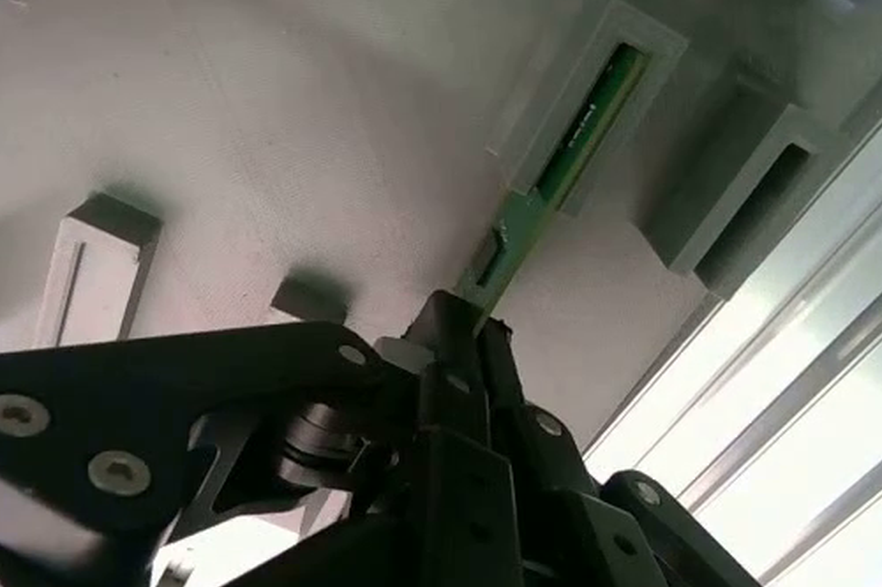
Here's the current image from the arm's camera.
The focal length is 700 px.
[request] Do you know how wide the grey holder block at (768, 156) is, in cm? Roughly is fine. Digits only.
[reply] 3
